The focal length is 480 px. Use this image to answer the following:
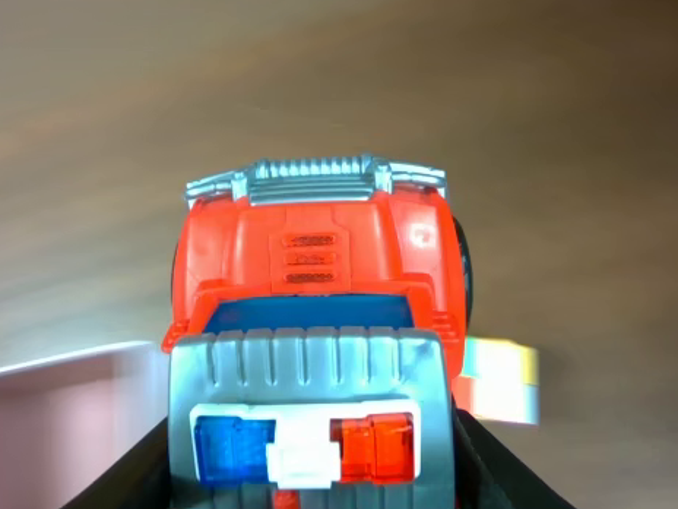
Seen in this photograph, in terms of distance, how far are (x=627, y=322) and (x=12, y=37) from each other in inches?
30.82

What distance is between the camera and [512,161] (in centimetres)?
41.7

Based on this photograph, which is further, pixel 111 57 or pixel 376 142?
pixel 111 57

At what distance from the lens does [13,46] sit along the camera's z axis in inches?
24.10

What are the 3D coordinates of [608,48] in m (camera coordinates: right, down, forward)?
(0.248, -0.189, 0.439)

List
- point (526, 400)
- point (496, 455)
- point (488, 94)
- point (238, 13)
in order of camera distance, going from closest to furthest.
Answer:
point (496, 455) → point (526, 400) → point (488, 94) → point (238, 13)

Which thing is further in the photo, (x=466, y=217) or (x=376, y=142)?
(x=376, y=142)

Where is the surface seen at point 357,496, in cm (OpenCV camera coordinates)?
(0.3, 3.5, 6.9)

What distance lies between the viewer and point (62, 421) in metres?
0.41

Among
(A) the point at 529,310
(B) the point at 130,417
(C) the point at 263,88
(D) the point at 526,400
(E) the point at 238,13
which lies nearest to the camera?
(D) the point at 526,400

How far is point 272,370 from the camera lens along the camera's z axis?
0.230 feet

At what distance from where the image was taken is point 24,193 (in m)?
0.52

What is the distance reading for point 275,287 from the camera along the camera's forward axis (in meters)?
0.09

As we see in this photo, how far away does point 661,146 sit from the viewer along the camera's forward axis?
0.40 metres

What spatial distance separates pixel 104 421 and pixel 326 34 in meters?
0.44

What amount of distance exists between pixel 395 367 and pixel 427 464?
1.5 centimetres

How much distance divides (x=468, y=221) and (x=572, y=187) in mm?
89

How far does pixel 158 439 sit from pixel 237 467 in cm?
1.6

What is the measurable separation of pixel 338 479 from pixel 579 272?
1.172 feet

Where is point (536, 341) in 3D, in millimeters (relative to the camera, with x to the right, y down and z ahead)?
(149, 65, 360)

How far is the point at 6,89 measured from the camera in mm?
590

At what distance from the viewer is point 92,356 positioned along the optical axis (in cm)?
35.7
